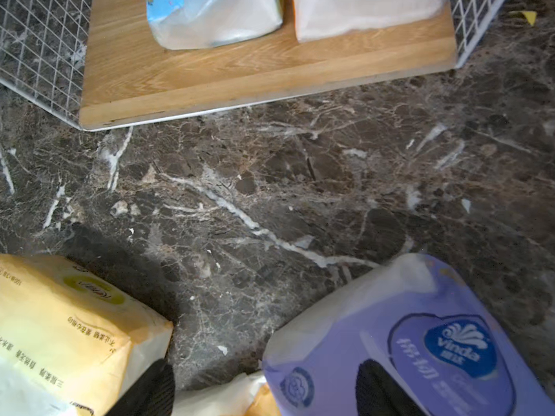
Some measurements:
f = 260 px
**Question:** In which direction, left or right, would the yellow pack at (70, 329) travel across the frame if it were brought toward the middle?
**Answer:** Right.

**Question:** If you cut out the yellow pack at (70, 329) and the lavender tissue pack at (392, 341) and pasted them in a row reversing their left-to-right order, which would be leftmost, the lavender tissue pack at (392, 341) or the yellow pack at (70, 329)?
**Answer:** The lavender tissue pack.

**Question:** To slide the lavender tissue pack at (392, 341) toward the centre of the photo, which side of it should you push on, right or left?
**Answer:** Right.

